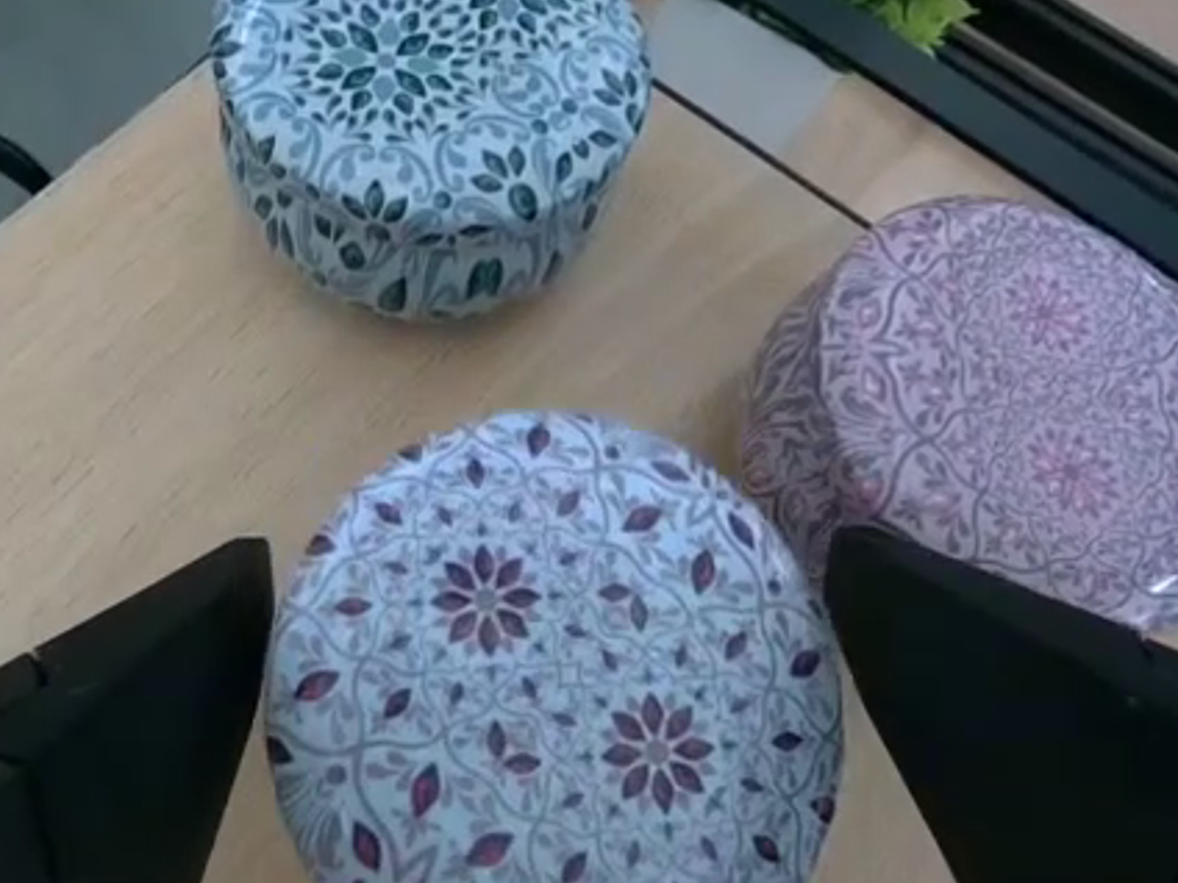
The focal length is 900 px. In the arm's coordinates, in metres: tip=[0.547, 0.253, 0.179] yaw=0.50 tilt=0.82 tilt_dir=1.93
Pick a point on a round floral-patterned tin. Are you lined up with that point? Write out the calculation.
Round floral-patterned tin: pixel (551, 634)
Spot straight below the gripper: (544, 562)
Gap right in the picture ≈ -0.003 m
Gap up in the picture ≈ -0.011 m
Picture right, in the arm's axes = (cos(yaw), sin(yaw)) = (cos(0.50), sin(0.50)) = (0.878, 0.479)
Picture up, in the arm's axes = (-sin(yaw), cos(yaw)) = (-0.479, 0.878)
Move = gap right × picture right + gap up × picture up = -0.003 × (0.878, 0.479) + (-0.011) × (-0.479, 0.878) = (0.003, -0.011) m
Goal = tip + move = (0.547, 0.253) + (0.003, -0.011) = (0.550, 0.242) m
Distance to move = √(0.003² + (-0.011)²) = 0.011 m
Lined up (within 0.02 m)? 0.011 < 0.02, so yes
